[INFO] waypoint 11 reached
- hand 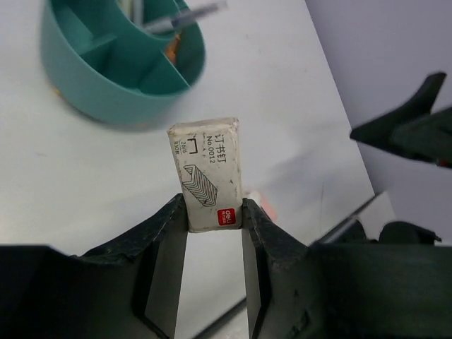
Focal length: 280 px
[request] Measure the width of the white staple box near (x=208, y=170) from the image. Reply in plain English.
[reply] 3.0 centimetres or so.
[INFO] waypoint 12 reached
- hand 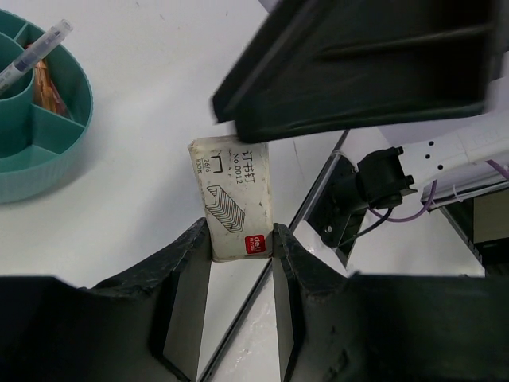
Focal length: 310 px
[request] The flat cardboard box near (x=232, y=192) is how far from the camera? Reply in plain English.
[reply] Depth: 12.8 centimetres.
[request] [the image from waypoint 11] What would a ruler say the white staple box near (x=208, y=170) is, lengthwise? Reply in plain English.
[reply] Approximately 4.9 centimetres.
